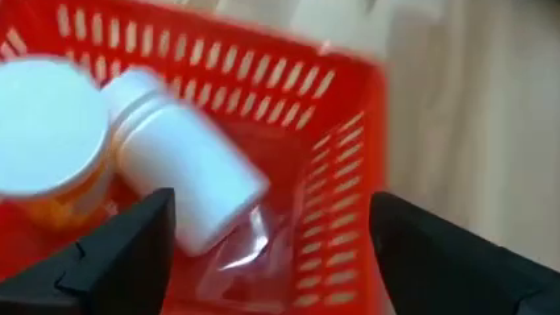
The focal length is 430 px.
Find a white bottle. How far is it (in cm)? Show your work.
Position in the image: (177, 153)
Edges: (113, 80), (234, 226)
Size in the image = sqrt((234 - 113)^2 + (226 - 80)^2) = 190 px
Physical size ≈ 7.4 cm
Distance from the camera = focal length * physical size / size in the image = 430 * 7.4 / 190 = 16.7 cm
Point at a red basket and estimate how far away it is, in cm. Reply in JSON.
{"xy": [291, 95], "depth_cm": 19.0}
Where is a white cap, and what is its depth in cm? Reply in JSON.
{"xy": [28, 121], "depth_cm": 12.3}
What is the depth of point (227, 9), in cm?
24.3
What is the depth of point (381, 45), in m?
0.254
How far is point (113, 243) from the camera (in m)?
0.075
